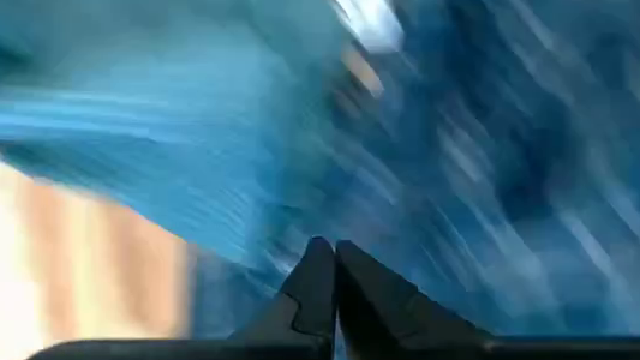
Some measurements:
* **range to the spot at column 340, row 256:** 3.6 inches
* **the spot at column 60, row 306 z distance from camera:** 16.8 inches
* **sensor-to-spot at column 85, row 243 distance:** 18.0 inches
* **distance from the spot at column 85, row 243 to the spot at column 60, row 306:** 3.0 inches
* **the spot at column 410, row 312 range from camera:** 2.6 inches
